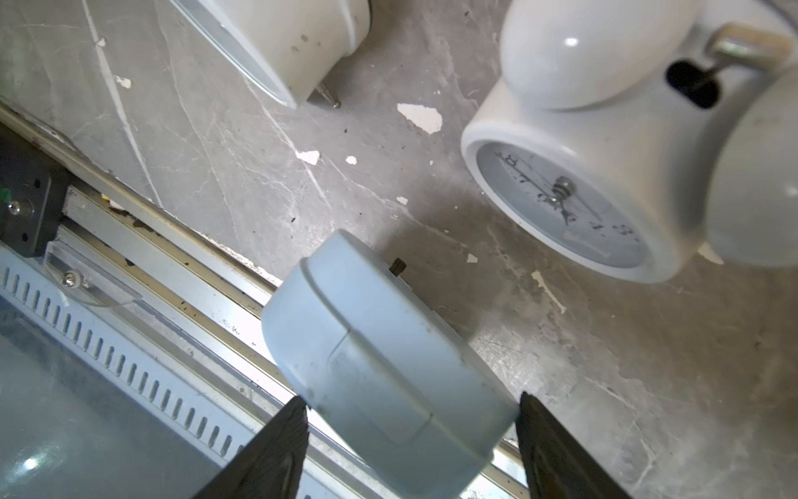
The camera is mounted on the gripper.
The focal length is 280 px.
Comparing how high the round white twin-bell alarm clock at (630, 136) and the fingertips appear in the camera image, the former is higher.
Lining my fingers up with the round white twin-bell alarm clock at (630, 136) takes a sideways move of 49 mm right.
